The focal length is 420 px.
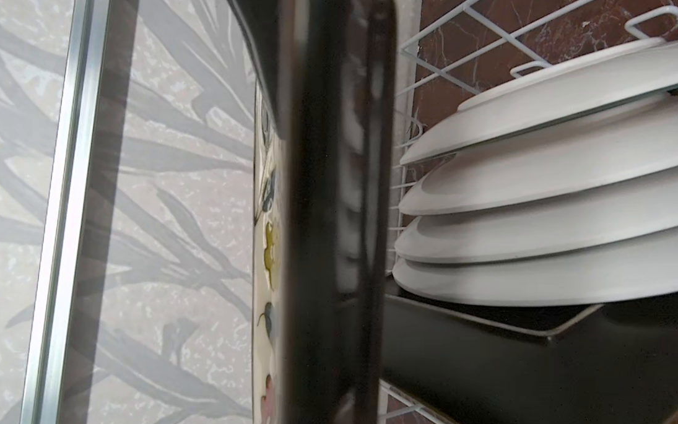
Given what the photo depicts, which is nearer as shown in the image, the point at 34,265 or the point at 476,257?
the point at 476,257

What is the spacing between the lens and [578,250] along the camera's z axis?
0.167m

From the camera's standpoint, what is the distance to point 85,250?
44.0 centimetres

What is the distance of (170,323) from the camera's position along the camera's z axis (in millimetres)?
473

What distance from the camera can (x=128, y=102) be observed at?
0.467 metres

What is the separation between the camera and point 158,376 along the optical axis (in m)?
0.464

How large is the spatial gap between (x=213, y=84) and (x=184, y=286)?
227mm

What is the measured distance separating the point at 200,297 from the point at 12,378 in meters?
0.190

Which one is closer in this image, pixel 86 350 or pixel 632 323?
pixel 632 323

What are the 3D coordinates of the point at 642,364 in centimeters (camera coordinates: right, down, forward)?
(9.8, 4.7, 13.3)

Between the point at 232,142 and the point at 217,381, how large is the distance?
0.889 ft

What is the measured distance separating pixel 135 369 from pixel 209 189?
0.206 m

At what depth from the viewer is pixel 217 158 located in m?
0.505

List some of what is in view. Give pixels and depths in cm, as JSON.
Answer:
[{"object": "black-backed square plate", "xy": [550, 377], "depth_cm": 13.5}]

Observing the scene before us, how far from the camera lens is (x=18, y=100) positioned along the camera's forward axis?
42.3 cm

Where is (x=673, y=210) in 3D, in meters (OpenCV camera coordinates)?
(0.128, 0.000, 0.159)

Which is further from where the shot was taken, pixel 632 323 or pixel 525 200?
pixel 525 200

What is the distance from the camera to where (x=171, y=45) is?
489 millimetres
